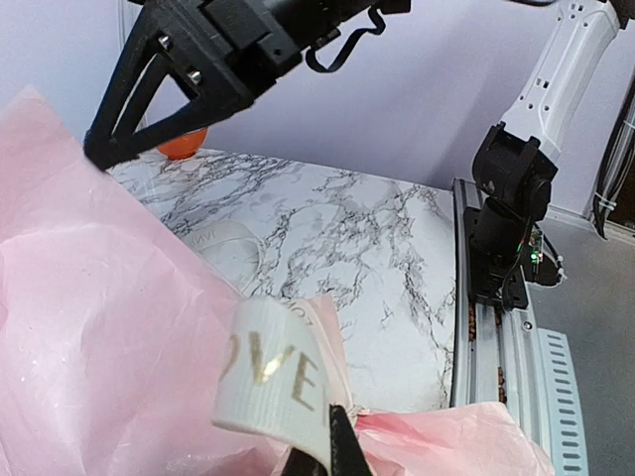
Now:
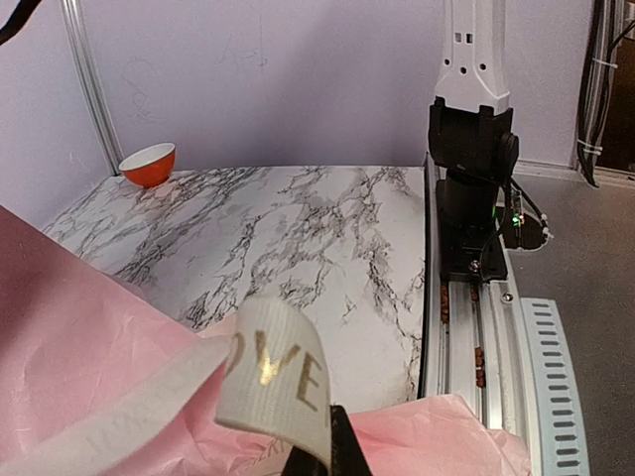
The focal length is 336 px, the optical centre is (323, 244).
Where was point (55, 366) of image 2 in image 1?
[115, 335]
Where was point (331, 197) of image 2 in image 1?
[367, 204]
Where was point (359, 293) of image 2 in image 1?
[396, 301]
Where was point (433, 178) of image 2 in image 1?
[460, 203]
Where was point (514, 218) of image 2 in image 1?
[533, 255]
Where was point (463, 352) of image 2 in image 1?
[488, 370]
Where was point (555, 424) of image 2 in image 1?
[563, 443]
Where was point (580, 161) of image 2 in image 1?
[594, 212]
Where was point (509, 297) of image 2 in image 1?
[529, 326]
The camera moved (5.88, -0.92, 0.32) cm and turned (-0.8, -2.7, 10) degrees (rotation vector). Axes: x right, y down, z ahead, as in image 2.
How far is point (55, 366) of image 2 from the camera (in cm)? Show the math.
Same point in image 1: (115, 335)
Lens distortion: too large to triangulate
Depth by eye: about 12.2 cm
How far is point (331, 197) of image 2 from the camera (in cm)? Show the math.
Same point in image 1: (367, 204)
Lens distortion: small
Without the rotation = (367, 204) rotated by (0.8, 2.7, -10) degrees = (375, 190)
Shift in x = 375 - 331 = 44 px
Pixels from centre = 375 - 323 = 52 px
Depth = (focal length * move right - pixels from centre * move ahead) / shift = (336 * 5.88 - 52 * 0.32) / 44 = (1975.68 - 16.64) / 44 = 1959.04 / 44 = 44.5 cm
